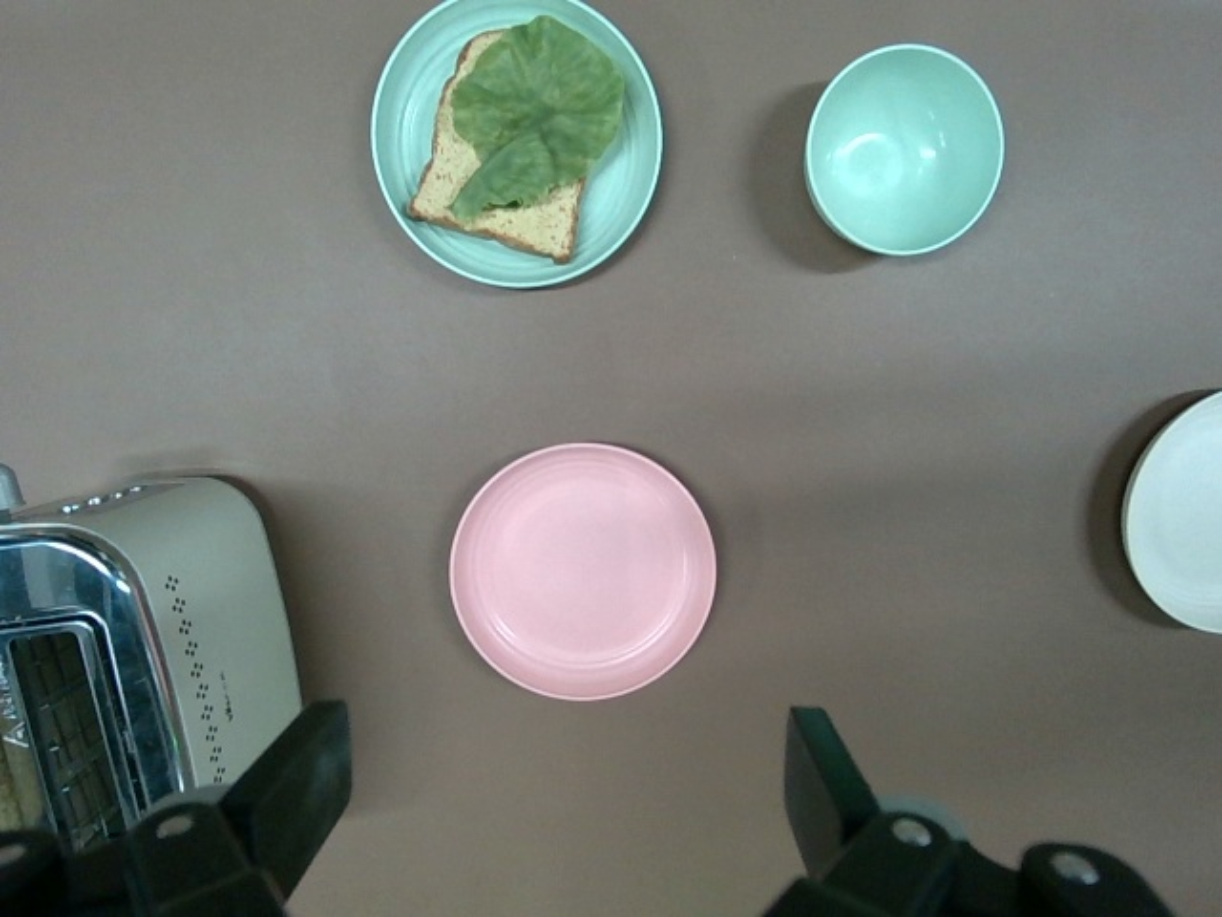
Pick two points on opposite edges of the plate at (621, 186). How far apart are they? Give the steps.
Real span ≈ 19.9 cm
Edge pixels: (371, 144), (661, 144)
Span in the image = 661 - 371 = 290 px
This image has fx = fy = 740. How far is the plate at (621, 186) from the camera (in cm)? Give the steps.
Depth = focal length * real span / span in the image = 740 * 19.9 / 290 = 50.8 cm
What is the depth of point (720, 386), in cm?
55.8
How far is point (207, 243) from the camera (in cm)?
52.3
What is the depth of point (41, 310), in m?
0.523
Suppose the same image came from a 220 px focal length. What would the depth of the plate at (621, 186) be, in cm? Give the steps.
Depth = focal length * real span / span in the image = 220 * 19.9 / 290 = 15.1 cm
